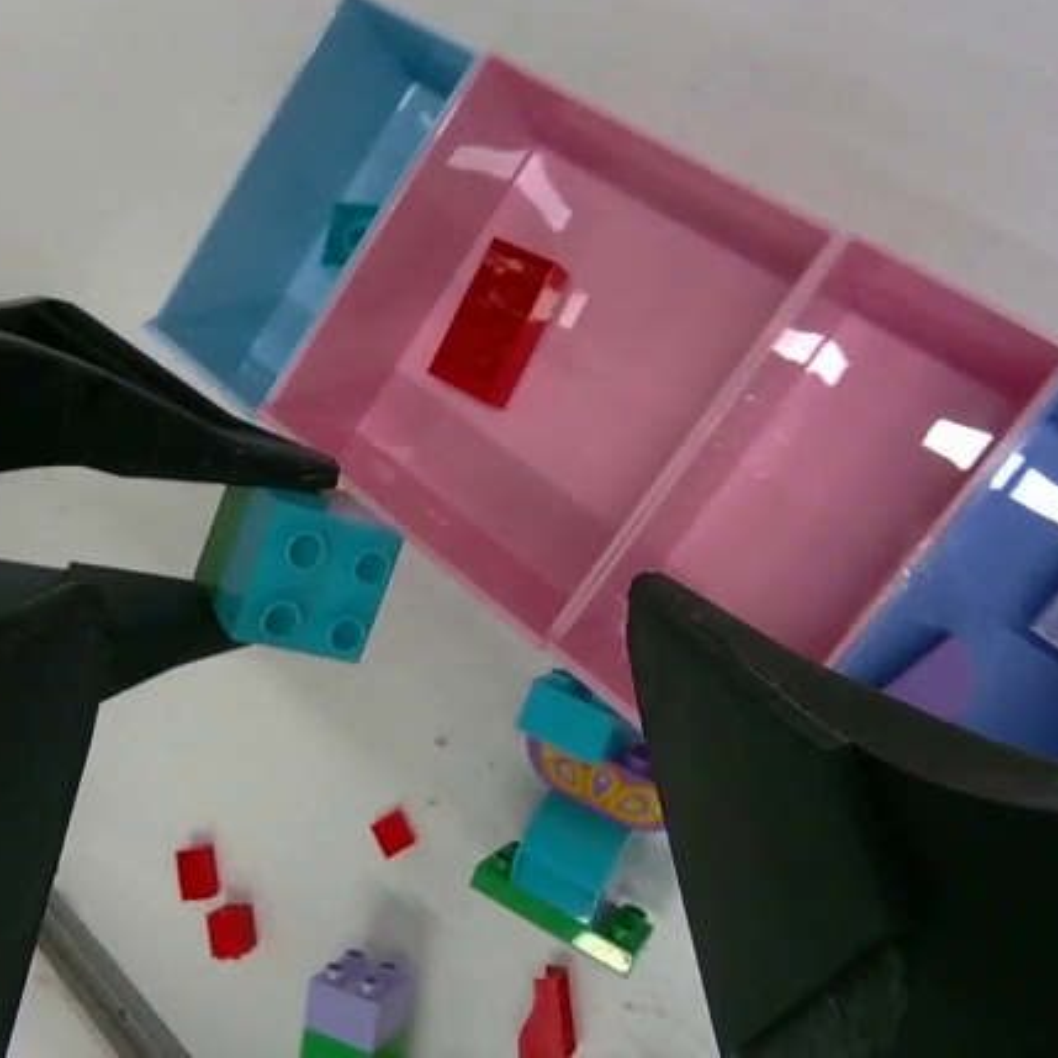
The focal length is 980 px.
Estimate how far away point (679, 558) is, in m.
0.383
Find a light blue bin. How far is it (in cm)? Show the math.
Pixel: (358, 114)
Opposite edges: (205, 371), (412, 24)
Span in pixels = √((412 − 205)² + (371 − 24)²) = 404 px
Actual span ≈ 16.7 cm
Depth = focal length × actual span / span in pixels = 980 × 16.7 / 404 = 40.5 cm
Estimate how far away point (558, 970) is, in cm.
39.0
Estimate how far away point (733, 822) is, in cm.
10.1
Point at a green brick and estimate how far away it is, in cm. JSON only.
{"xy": [610, 940], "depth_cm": 33.9}
